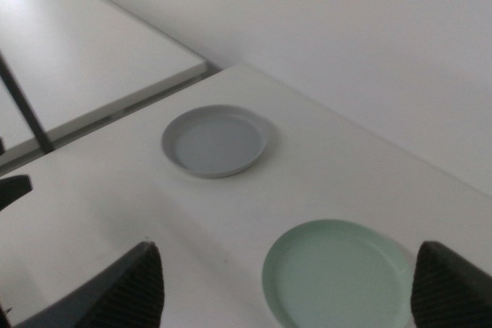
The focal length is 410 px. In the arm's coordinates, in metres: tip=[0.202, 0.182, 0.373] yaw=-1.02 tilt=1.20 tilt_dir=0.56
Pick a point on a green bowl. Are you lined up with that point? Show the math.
Green bowl: pixel (342, 272)
Where the gripper would land if lowered straight down: below the picture
Offset right in the picture ≈ 0.084 m
Offset up in the picture ≈ 0.238 m
Picture right, in the arm's axes = (cos(yaw), sin(yaw)) = (cos(-1.02), sin(-1.02)) = (0.523, -0.852)
Picture up, in the arm's axes = (-sin(yaw), cos(yaw)) = (0.852, 0.523)
Move = offset right × picture right + offset up × picture up = 0.084 × (0.523, -0.852) + 0.238 × (0.852, 0.523) = (0.247, 0.053) m
Target = tip + move = (0.202, 0.182) + (0.247, 0.053) = (0.449, 0.235) m
Distance to move = √(0.247² + 0.053²) = 0.253 m
Lined up (within 0.02 m)? 0.253 ≥ 0.02, so no
